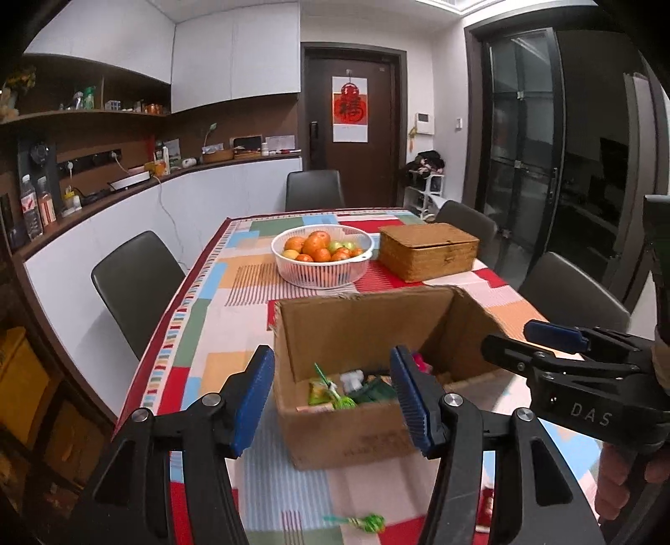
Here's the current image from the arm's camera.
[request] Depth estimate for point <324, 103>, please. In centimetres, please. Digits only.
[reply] 193.2
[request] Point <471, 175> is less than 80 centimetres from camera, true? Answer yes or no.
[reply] No
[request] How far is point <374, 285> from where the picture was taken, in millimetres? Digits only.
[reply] 597
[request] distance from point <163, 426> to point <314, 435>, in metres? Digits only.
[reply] 0.147
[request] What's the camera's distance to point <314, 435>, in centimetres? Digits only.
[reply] 18.4
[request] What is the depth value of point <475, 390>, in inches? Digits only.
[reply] 7.3
